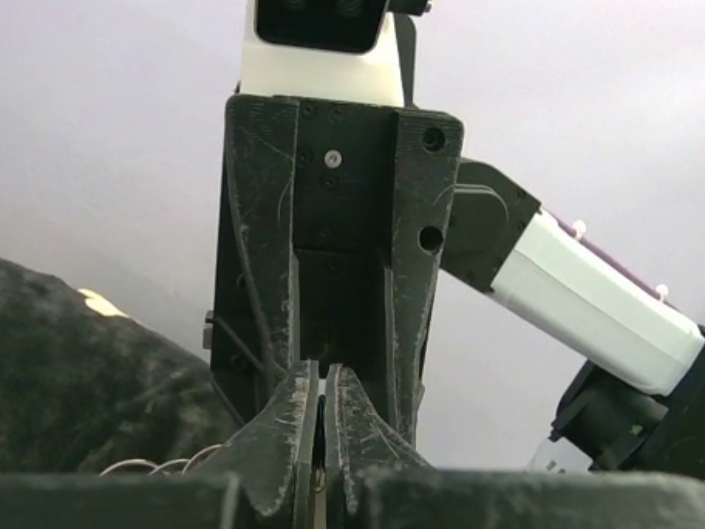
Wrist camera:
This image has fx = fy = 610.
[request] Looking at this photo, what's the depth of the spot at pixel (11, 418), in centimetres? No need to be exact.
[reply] 42 cm
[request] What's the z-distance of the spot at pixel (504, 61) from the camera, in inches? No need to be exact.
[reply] 28 in
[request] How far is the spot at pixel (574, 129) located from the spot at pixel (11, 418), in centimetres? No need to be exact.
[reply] 64 cm
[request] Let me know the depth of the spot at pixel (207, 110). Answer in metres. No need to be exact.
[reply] 0.73 m
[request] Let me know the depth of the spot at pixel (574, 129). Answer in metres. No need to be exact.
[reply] 0.71 m
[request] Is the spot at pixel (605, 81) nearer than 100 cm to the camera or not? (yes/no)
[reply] yes
